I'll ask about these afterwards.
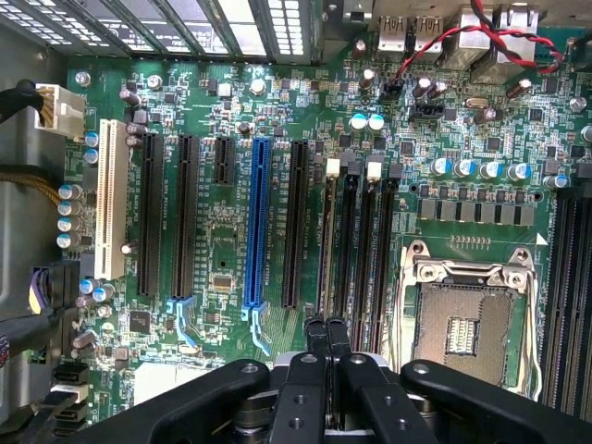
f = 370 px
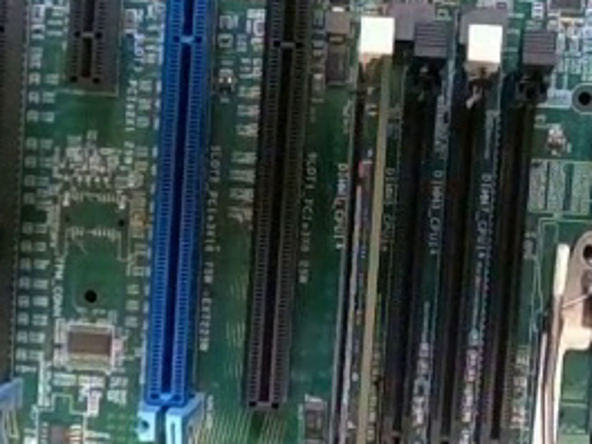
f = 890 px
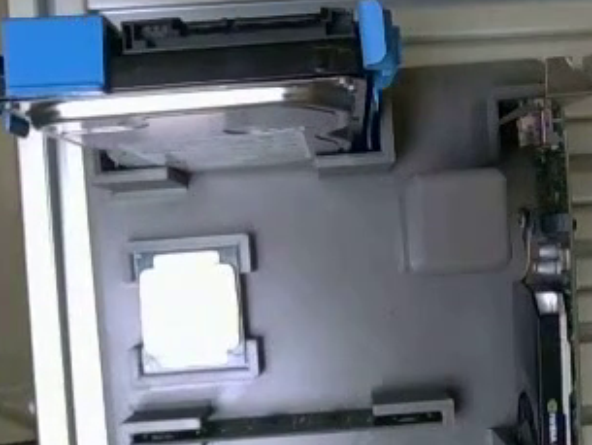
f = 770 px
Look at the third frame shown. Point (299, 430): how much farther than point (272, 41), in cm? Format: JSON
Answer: {"result_cm": 13}
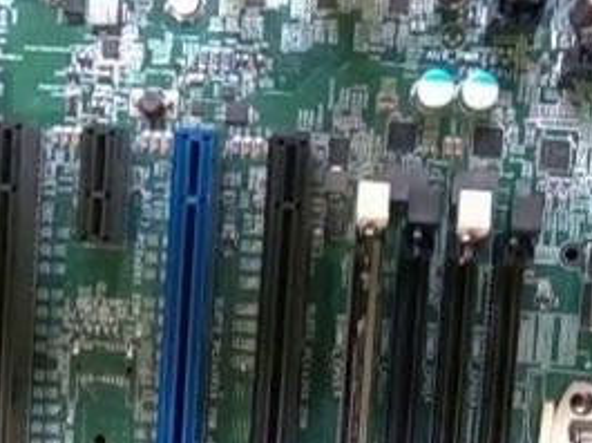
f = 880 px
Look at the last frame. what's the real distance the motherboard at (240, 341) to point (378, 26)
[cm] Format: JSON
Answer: {"result_cm": 8}
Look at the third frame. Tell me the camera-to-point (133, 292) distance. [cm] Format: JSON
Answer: {"result_cm": 35}
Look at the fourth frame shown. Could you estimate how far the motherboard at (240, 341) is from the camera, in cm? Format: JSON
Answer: {"result_cm": 20}
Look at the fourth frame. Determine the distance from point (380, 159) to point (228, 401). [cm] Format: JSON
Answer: {"result_cm": 6}
